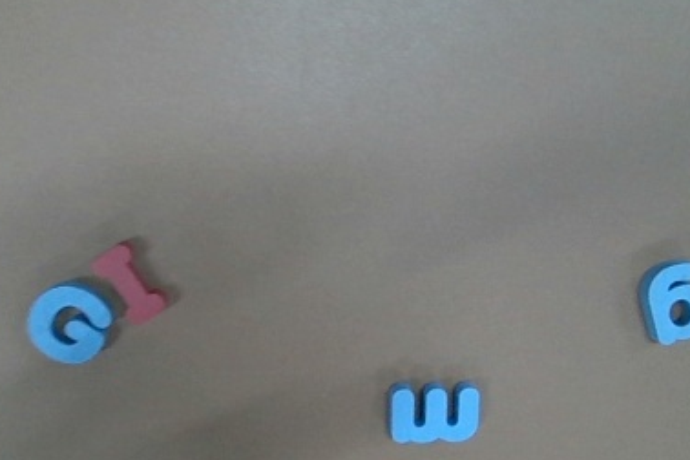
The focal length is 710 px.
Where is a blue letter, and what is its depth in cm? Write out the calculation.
Position in the image: (77, 338)
Opposite edges: (41, 351), (98, 295)
Size in pixels = √((98 - 41)² + (351 - 295)²) = 80 px
Real size ≈ 3.3 cm
Distance from the camera = focal length × real size / size in pixels = 710 × 3.3 / 80 = 29.3 cm
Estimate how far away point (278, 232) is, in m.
0.282
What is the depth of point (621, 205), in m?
0.285
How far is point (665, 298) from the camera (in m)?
0.285
